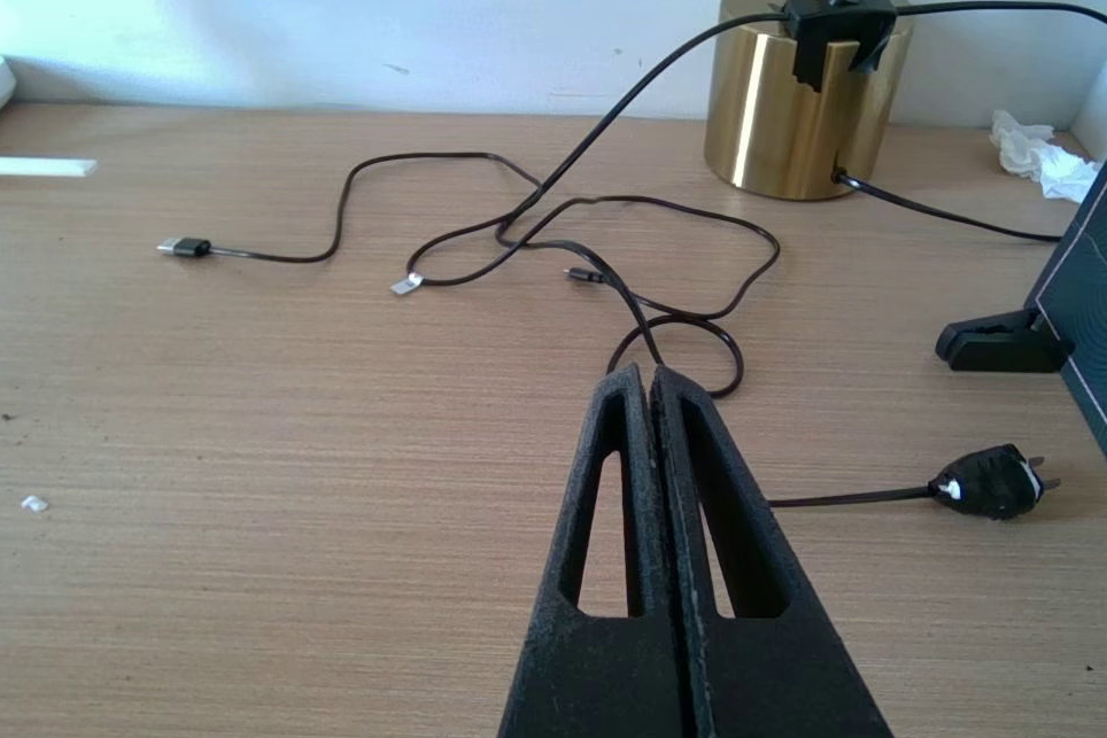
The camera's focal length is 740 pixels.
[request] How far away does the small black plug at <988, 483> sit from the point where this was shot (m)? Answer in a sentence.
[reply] From the viewpoint of this photo, the small black plug at <988, 483> is 0.342 m away.
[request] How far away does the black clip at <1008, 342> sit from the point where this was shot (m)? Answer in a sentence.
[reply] From the viewpoint of this photo, the black clip at <1008, 342> is 0.405 m away.
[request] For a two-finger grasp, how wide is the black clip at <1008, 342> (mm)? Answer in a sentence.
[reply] The physical width of the black clip at <1008, 342> comes out to 32 mm.
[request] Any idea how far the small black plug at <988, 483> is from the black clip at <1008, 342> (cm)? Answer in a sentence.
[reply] The distance separating the small black plug at <988, 483> and the black clip at <1008, 342> is roughly 10.6 cm.
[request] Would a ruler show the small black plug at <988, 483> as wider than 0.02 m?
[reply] yes
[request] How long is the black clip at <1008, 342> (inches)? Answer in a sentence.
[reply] At full length, the black clip at <1008, 342> measures close to 2.8 in.
